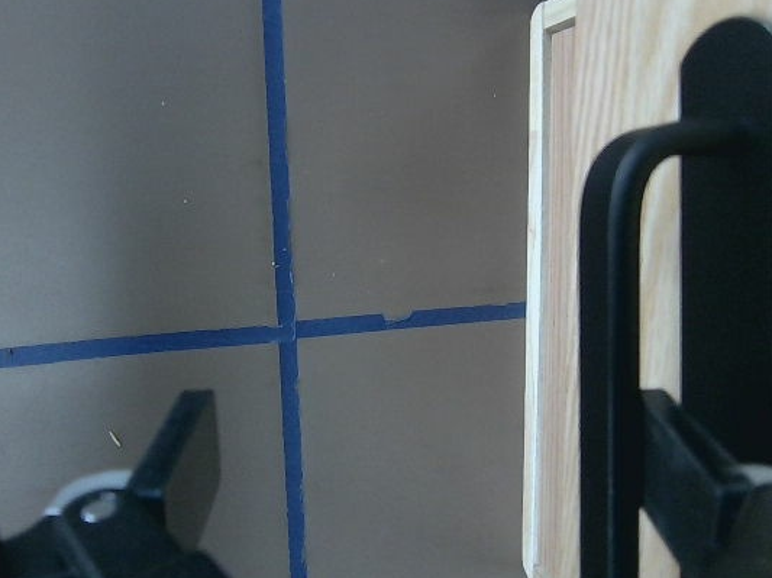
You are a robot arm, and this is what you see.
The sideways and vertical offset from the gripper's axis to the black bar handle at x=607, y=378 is 36 mm to the right and 18 mm up.
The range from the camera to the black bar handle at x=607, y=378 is 132 mm.
